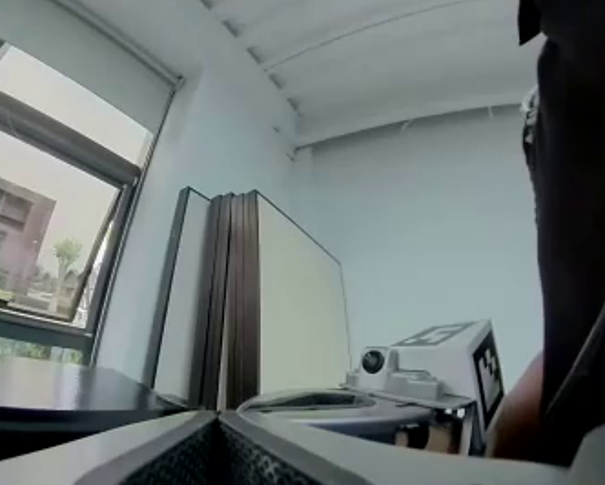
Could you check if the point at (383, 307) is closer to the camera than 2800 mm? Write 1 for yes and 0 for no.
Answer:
1
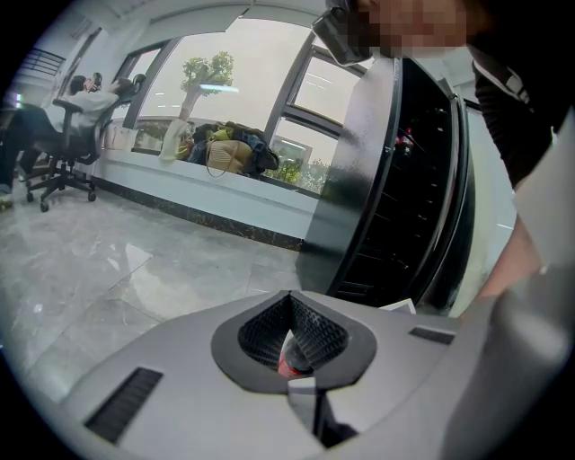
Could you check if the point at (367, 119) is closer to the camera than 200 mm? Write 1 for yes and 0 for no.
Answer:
0
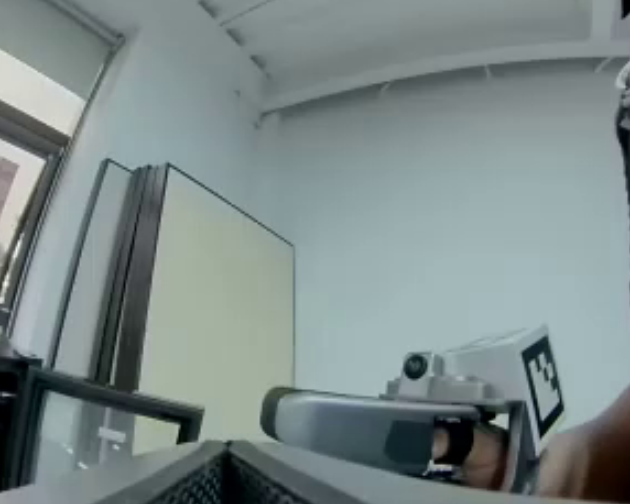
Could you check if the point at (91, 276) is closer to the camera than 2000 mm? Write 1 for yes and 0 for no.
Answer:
1
